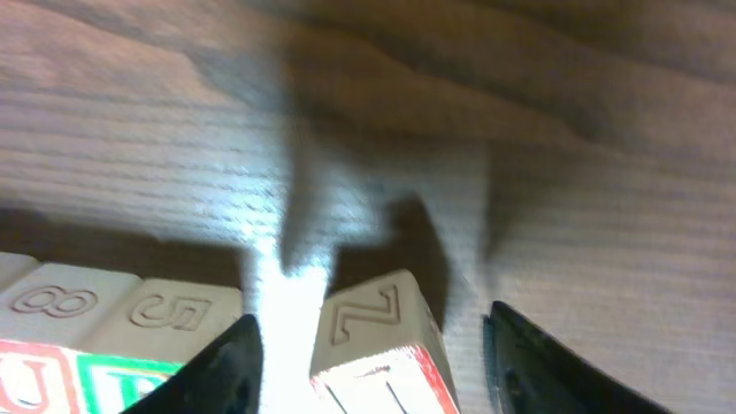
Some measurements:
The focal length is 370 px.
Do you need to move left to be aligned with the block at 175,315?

yes

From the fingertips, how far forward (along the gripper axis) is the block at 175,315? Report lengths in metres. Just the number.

0.005

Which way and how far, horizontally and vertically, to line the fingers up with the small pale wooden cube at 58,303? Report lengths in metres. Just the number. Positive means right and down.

[-0.079, -0.008]

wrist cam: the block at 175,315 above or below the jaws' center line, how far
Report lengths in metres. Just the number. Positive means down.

-0.004

